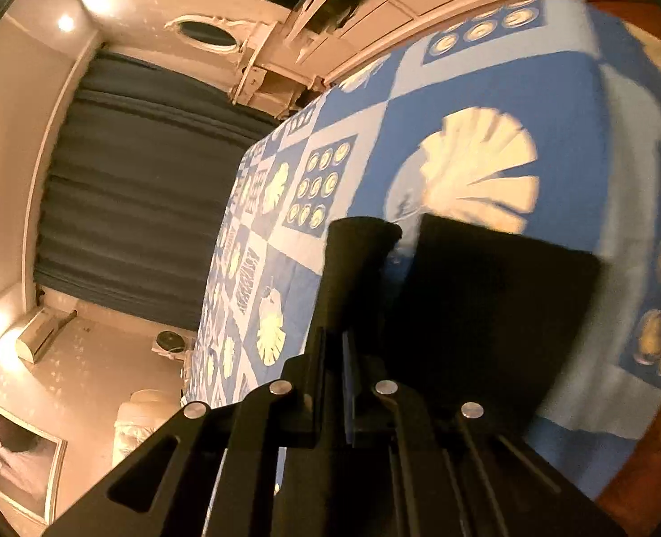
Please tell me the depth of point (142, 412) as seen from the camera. From the lens, point (142, 412) is about 59.7 in away.
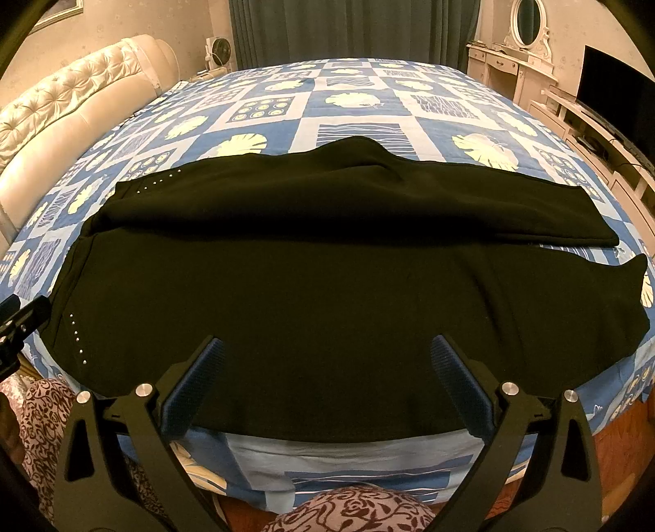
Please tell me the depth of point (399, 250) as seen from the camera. From the lens, point (399, 250) is about 8.3 in away.
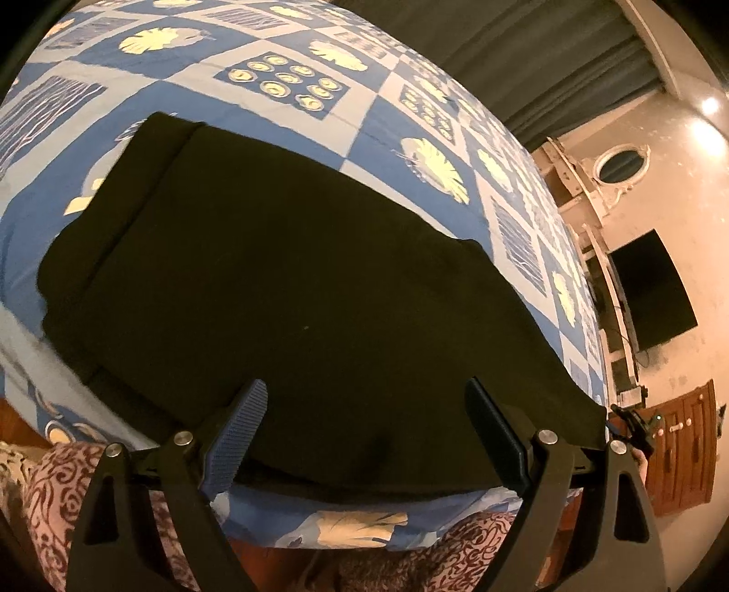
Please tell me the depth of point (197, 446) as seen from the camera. From the lens, point (197, 446) is about 2.5 in away.
